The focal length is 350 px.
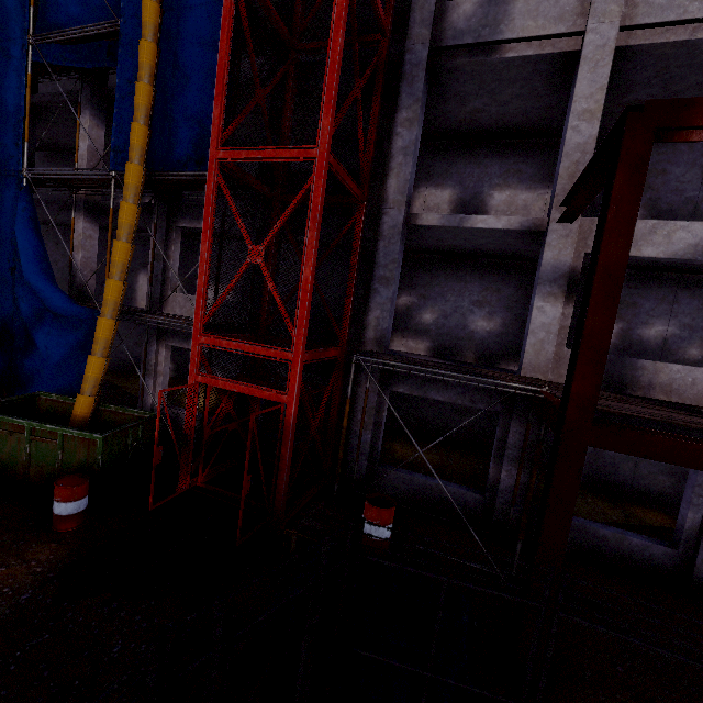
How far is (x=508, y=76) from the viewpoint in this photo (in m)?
9.05

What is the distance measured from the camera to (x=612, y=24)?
24.5 feet

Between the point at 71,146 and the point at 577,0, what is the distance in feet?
73.3

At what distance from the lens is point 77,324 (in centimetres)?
1066

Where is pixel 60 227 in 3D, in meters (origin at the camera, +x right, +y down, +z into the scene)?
(-16.09, -6.84, 19.47)

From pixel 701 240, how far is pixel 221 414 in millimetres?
11556

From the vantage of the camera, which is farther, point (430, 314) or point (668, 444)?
point (430, 314)

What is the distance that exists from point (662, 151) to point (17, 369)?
2177 cm

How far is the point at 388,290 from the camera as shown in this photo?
30.7 ft

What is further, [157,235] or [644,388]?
[157,235]

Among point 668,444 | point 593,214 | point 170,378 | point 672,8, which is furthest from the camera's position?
point 170,378

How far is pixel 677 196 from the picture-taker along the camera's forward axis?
414 inches

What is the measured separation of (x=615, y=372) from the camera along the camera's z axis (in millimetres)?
7898

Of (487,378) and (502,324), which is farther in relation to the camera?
(502,324)

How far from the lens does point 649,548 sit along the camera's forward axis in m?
7.86

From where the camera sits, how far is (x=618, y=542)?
8.05 metres

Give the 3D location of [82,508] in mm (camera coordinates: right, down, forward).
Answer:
(-5372, 3131, 7031)

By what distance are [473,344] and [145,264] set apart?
16.0 m

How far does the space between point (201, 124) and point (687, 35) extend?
10946 mm

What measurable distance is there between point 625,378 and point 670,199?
22.4 ft

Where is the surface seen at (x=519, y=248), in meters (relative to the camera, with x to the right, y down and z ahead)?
(4.93, -3.02, 10.35)

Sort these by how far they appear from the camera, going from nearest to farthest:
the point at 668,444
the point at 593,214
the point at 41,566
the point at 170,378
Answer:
the point at 668,444, the point at 41,566, the point at 593,214, the point at 170,378

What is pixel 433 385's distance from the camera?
924 cm
